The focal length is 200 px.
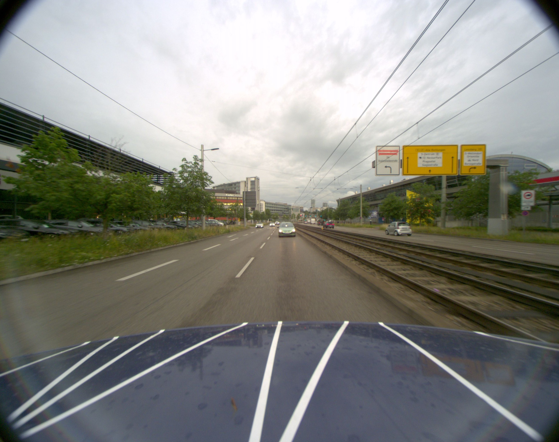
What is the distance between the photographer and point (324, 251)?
971 centimetres

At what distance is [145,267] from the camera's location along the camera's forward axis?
793 cm

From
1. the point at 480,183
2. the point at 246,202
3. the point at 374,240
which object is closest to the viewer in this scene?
the point at 374,240

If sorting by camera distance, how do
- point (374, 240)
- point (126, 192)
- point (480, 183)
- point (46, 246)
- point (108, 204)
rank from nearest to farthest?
point (46, 246)
point (108, 204)
point (126, 192)
point (374, 240)
point (480, 183)

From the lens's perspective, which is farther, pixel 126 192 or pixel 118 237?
pixel 118 237

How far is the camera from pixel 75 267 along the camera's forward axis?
7606 millimetres

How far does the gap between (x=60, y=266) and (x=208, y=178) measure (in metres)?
15.3

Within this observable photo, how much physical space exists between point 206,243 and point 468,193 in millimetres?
29514

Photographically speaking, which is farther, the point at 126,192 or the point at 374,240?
the point at 374,240

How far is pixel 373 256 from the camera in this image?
9116 millimetres

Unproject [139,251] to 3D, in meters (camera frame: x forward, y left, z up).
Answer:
(11.37, 8.19, -1.62)

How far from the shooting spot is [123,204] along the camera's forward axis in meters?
10.8

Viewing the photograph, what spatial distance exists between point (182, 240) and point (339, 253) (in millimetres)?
12904

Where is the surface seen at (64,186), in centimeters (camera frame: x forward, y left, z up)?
(902, 991, 167)

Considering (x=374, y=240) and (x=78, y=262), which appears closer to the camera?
(x=78, y=262)

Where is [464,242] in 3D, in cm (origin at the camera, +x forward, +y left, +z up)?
(1555, -1457, -153)

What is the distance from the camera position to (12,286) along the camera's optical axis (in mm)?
5781

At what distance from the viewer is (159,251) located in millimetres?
12674

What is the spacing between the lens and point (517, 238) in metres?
16.2

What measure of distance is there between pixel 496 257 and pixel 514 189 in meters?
17.9

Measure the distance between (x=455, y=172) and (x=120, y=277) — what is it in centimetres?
2467

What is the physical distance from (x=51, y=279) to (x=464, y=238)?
29189 millimetres

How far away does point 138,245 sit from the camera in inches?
474
